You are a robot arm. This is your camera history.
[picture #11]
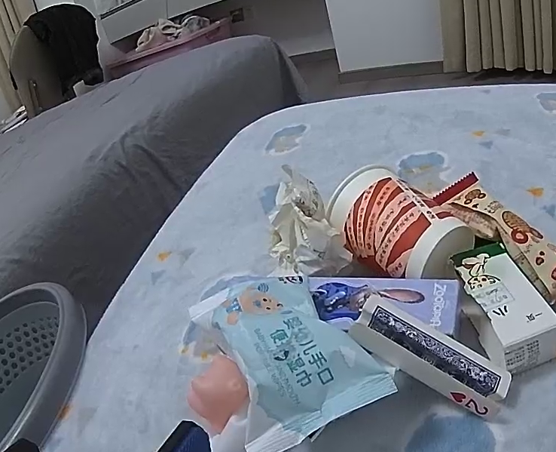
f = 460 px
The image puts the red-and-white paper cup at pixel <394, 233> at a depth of 27.5 centimeters.
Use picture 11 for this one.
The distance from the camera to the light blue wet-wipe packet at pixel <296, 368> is 20.5 centimeters.
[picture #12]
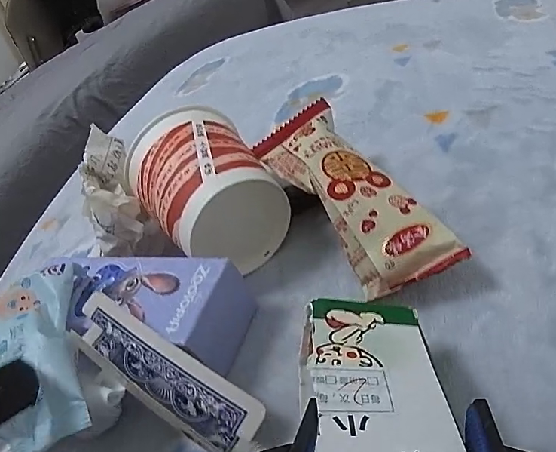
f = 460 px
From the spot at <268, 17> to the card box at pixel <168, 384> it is 122.2 centimeters.
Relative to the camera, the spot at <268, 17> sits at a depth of 120.4 centimeters.
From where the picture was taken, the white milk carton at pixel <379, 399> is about 10.5 centimeters away.
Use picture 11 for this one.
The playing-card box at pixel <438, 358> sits 21.0 centimeters from the camera.
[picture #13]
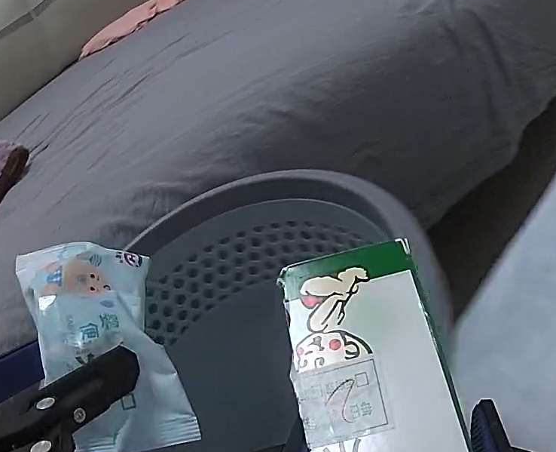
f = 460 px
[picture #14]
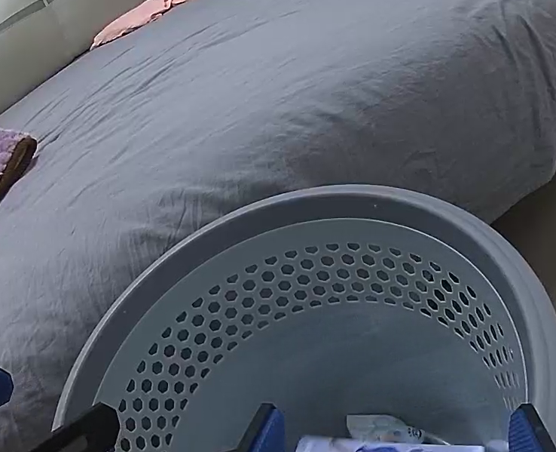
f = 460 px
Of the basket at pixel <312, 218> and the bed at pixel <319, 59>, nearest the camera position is the basket.
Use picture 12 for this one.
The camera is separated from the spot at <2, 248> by 62.1 centimeters.
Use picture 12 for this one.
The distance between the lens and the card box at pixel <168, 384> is 16.1 centimeters.
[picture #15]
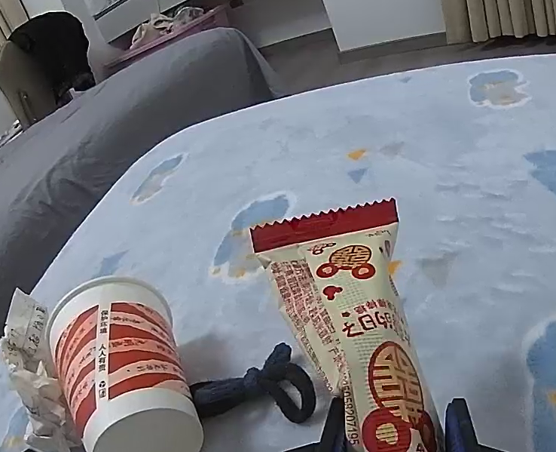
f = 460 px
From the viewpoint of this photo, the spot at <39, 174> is 76.9 centimeters away.
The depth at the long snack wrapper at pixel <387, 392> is 10.2 centimeters.
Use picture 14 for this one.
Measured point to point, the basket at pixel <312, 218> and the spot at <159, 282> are 10.7 centimeters apart.
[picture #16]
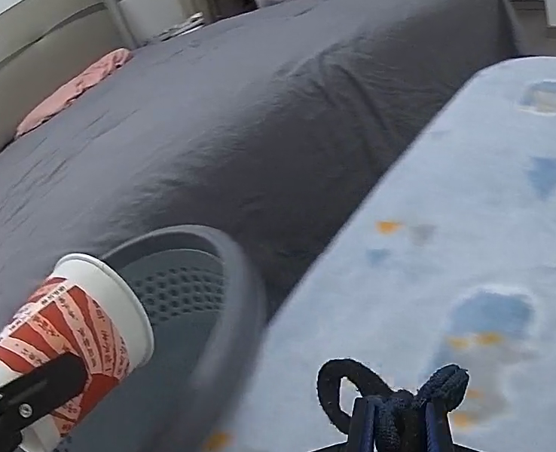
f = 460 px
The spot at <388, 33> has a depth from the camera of 77.0 centimeters.
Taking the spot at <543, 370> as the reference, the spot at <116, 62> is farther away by 192.3 centimeters.
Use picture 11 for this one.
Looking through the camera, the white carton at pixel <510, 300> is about 22.9 centimeters away.
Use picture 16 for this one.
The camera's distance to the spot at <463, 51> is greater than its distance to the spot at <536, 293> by 70.1 centimeters.
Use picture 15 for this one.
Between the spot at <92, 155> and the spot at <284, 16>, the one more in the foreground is the spot at <92, 155>.
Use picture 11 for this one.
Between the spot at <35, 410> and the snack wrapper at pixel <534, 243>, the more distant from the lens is the spot at <35, 410>.
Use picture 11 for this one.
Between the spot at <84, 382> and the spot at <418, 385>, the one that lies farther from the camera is the spot at <84, 382>.
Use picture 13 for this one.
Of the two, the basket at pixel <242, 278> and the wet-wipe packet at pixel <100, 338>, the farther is the basket.
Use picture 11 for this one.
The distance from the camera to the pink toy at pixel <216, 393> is 23.5 centimeters.
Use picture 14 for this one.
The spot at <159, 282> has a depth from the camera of 29.7 centimeters.
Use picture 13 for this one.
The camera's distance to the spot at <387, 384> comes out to 9.7 centimeters.
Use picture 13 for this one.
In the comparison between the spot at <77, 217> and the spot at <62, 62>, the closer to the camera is the spot at <77, 217>.
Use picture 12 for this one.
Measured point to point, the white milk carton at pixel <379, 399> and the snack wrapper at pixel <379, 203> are 9.5 centimeters apart.
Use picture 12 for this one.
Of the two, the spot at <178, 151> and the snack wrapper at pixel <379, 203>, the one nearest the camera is the snack wrapper at pixel <379, 203>.
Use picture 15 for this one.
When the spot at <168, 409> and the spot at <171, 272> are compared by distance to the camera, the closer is the spot at <168, 409>.
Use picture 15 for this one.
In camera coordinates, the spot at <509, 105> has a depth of 32.5 centimeters.
